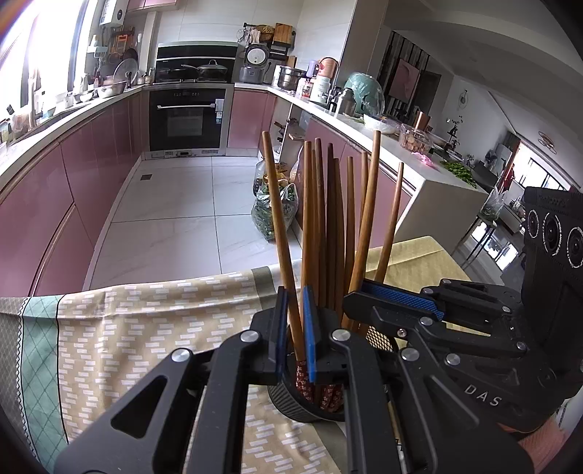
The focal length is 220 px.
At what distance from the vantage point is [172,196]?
1.521m

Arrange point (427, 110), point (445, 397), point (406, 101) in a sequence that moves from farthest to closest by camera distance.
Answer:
1. point (427, 110)
2. point (406, 101)
3. point (445, 397)

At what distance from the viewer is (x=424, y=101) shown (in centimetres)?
306.9

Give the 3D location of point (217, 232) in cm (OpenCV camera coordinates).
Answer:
(-47.8, -1.9, 135.7)

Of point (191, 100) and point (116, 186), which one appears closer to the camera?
point (116, 186)

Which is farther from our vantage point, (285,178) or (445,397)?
(285,178)

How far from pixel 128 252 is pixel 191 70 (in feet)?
5.785

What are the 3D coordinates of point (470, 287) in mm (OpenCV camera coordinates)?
(130, 38, 124)

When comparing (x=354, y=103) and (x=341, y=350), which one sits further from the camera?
(x=354, y=103)

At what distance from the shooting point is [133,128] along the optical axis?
1447 mm

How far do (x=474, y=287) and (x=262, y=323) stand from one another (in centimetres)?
15.3

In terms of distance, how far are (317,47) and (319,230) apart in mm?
2168

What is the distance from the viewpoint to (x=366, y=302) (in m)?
0.116

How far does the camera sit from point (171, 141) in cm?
185.7

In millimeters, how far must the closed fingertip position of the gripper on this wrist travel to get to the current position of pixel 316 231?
40

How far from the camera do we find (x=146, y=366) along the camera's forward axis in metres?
0.158

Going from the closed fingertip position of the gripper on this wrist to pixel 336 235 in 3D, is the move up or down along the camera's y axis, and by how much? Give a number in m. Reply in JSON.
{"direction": "up", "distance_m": 0.035}

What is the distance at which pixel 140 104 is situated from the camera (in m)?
1.445

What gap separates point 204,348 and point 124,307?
0.105m

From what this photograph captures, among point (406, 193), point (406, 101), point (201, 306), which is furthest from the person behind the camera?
point (406, 101)

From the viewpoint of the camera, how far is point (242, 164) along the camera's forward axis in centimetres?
212.1

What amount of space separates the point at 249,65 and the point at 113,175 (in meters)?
1.734

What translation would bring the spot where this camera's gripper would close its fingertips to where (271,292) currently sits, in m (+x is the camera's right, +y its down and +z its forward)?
(-0.026, 0.034, 0.132)

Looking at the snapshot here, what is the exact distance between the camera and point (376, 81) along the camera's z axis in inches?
48.32

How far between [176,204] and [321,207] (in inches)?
62.97

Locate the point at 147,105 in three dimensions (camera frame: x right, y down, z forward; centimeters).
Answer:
(-135.5, -120.3, 148.3)

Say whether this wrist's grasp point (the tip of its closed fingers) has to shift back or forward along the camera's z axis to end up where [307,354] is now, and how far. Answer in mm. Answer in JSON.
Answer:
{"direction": "back", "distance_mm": 54}
